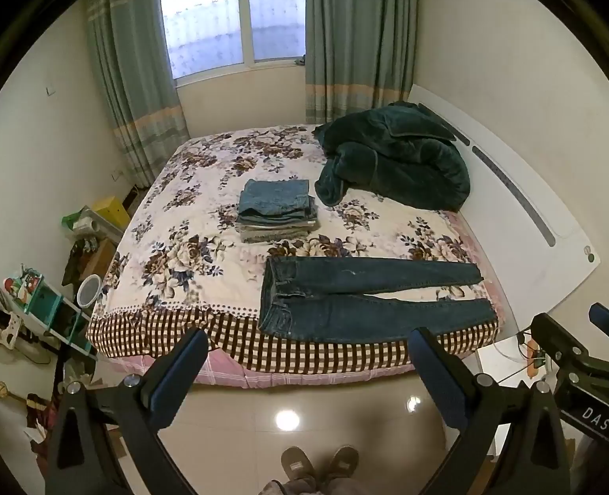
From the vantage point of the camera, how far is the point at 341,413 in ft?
2.90

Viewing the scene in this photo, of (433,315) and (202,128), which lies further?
(202,128)

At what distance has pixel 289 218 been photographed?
2.823 ft

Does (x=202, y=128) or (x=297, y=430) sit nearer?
(x=297, y=430)

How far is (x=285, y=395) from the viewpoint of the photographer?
37.16 inches

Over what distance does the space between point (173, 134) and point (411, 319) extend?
2.28 metres

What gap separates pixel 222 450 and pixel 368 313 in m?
0.91

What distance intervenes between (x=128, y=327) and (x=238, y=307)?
0.45m

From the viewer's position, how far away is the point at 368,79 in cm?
151.6

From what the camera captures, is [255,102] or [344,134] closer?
[344,134]

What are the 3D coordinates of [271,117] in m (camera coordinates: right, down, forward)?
(-0.284, -1.123, 1.858)

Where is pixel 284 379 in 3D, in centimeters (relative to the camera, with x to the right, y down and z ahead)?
(-6.3, 39.5, 64.6)

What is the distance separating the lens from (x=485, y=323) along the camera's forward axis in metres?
0.65

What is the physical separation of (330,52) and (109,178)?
218.2cm

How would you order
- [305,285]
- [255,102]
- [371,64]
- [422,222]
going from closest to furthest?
[305,285] < [422,222] < [371,64] < [255,102]

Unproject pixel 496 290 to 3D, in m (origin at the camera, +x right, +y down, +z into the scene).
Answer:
(0.808, 0.172, 0.765)

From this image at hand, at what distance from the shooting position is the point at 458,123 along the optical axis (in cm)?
104.4

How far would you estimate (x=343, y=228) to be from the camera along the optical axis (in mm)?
972

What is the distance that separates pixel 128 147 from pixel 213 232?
170.5 centimetres

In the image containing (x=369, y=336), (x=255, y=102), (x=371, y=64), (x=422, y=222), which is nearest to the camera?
(x=369, y=336)

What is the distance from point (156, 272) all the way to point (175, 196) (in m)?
0.53

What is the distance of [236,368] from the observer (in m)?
0.63

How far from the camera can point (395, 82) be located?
1493mm
